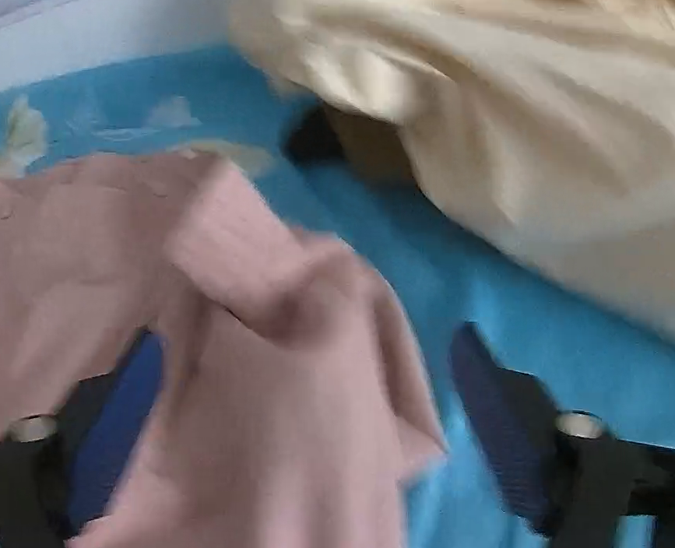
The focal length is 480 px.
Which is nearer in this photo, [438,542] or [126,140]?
[438,542]

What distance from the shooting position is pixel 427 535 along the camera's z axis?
7.08 inches

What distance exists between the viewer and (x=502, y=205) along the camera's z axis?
198 mm

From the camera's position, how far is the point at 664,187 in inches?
5.71

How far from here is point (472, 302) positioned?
0.253 metres

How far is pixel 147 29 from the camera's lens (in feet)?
1.429

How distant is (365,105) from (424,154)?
0.038 metres

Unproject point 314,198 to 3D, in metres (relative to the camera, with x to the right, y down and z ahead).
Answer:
(-0.015, -0.052, 0.330)

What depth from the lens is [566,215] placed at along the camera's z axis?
175 millimetres

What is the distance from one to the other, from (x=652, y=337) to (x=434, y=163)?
0.487ft

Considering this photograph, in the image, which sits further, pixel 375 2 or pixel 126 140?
pixel 126 140

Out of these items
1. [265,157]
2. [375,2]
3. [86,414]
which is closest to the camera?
[86,414]

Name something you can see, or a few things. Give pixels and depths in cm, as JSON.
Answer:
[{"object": "cream garment", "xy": [576, 112], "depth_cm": 16.9}]

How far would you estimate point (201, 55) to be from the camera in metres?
0.443

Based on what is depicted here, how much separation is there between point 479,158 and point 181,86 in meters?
0.372

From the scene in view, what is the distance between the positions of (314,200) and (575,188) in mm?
194

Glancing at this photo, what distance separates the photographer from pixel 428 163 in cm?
22.4

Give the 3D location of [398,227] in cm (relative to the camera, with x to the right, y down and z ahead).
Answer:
(3.8, -2.8, 29.9)
